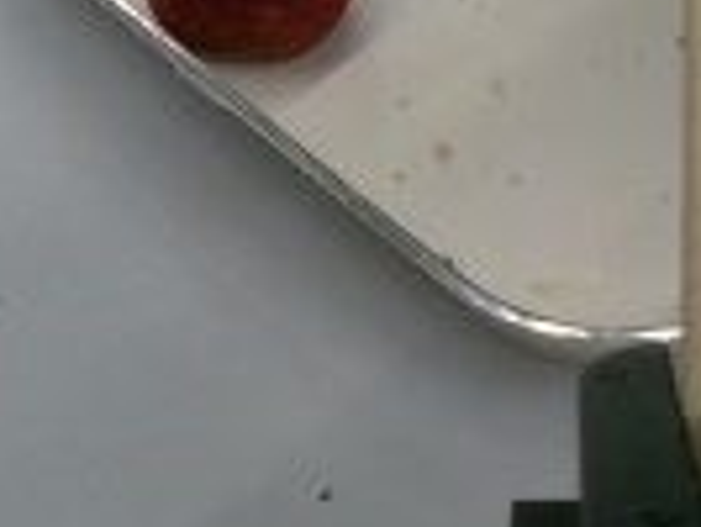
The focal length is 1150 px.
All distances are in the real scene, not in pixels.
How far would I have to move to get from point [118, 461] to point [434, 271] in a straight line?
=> 4.7 centimeters
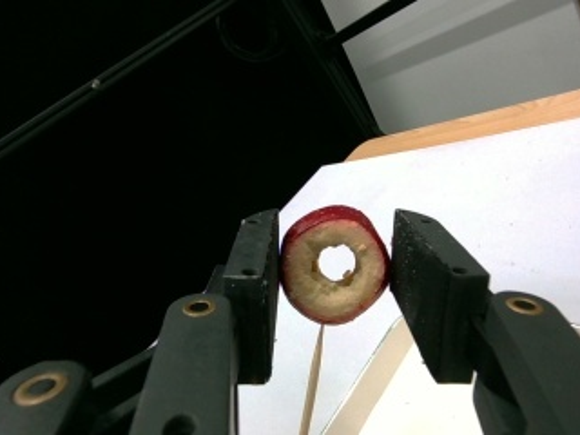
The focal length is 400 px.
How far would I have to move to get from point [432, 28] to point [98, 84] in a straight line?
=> 115.3 centimeters
